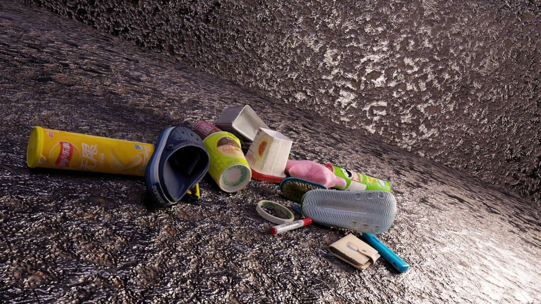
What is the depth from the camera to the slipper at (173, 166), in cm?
77.1
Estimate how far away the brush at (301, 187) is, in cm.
101.5
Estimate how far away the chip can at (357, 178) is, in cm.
125.6
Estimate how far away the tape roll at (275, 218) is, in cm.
85.3
